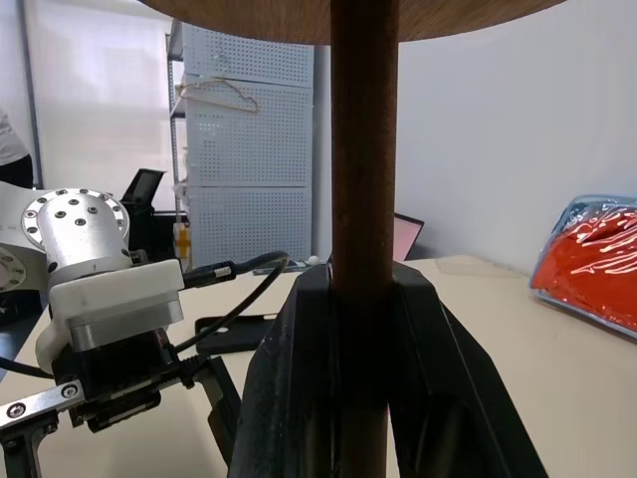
Input: 0.055 m: is the pole at (x=363, y=199) farther than that from the camera? Answer yes or no.
Output: yes
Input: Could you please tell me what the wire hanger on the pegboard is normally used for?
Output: It is normally used for hanging up clothes.
Input: how far apart the spot at (x=356, y=221) and the pole at (x=363, y=199)
Output: about 0.004 m
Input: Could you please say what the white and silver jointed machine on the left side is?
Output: It is a robot arm with a black gripper attached.
Input: From where this photo was taken, how far away is the spot at (x=503, y=273)?
Output: about 0.752 m
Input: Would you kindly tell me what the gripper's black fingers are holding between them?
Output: A brown wooden rod
